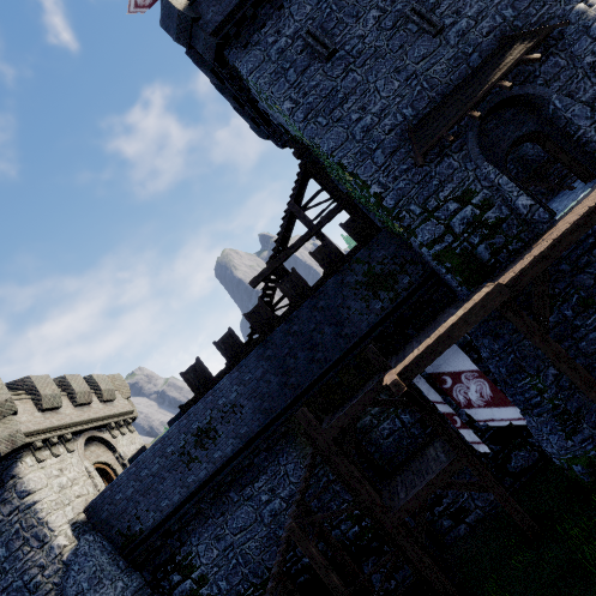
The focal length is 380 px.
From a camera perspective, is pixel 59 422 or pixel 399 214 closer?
pixel 399 214

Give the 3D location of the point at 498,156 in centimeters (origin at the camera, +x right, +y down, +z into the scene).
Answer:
(728, -514, 1330)

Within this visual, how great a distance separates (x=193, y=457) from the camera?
1669 cm

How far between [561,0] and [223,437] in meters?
20.3

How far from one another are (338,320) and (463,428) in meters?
6.63

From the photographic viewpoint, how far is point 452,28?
1291cm

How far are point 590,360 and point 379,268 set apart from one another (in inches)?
294

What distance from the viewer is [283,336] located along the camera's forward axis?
1622 cm

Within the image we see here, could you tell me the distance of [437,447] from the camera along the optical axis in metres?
13.8

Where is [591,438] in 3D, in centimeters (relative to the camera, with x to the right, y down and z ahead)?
(806, 379, 1066)

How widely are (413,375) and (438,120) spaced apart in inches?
343

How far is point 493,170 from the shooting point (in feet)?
40.8

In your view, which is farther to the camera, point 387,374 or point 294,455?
point 294,455

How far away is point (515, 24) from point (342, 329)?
12626 mm

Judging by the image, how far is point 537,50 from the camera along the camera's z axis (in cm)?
1220

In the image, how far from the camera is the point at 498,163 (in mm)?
13295

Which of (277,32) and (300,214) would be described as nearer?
(277,32)

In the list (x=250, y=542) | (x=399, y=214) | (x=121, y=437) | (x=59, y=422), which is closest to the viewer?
(x=399, y=214)

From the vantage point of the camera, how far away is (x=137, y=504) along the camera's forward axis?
1705 centimetres

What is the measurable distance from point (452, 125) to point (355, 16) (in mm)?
6065

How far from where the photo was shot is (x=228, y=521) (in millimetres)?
16742

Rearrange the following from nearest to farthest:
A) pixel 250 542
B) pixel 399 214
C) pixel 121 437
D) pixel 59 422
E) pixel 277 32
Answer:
pixel 399 214 < pixel 277 32 < pixel 250 542 < pixel 59 422 < pixel 121 437

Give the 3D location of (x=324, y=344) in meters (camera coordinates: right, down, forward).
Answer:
(1.12, 1.85, 15.86)
